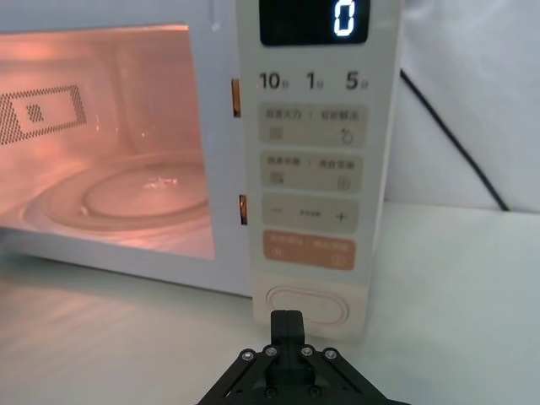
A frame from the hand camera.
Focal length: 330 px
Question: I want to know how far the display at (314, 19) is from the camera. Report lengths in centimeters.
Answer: 15.9 cm

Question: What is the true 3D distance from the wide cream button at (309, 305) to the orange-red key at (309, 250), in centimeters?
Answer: 4.7 cm

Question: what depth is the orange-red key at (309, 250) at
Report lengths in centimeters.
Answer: 21.5 cm

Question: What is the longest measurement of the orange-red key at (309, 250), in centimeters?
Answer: 5.9 cm

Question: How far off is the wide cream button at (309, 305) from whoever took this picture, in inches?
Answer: 9.3 in

